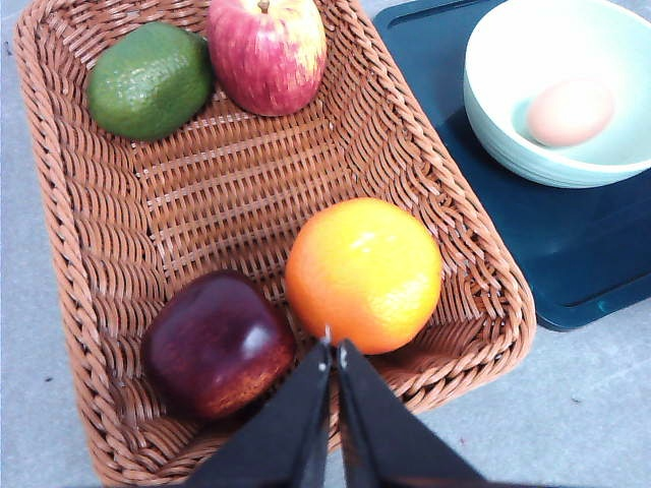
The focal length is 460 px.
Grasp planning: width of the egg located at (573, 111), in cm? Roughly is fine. around 6 cm
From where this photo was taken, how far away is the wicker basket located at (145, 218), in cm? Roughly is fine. around 27 cm
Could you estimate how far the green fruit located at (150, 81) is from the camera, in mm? around 258 mm
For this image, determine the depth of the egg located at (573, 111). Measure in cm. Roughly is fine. around 32 cm
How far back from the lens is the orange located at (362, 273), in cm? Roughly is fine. around 21 cm
